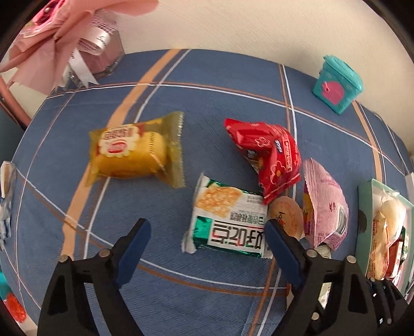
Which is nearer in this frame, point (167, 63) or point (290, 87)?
point (290, 87)

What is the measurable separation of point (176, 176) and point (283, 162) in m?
0.09

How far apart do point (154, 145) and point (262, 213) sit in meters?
0.10

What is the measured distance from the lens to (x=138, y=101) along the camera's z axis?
194mm

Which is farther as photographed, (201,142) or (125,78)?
(125,78)

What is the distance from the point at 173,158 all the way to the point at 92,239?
124 millimetres

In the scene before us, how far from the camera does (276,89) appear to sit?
20.4 centimetres

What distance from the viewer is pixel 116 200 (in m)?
0.14

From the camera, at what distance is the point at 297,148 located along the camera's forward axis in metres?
0.13

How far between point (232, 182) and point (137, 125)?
0.10 m

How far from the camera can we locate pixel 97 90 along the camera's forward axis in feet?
0.71

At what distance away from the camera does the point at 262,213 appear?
11.8cm

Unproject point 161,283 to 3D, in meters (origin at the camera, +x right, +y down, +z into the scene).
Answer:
(-0.040, 0.096, 0.118)

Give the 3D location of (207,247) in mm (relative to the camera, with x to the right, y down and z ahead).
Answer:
(1, 53, 112)

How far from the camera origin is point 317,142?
16.8cm

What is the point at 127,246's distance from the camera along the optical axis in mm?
72

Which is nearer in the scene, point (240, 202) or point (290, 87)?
point (240, 202)
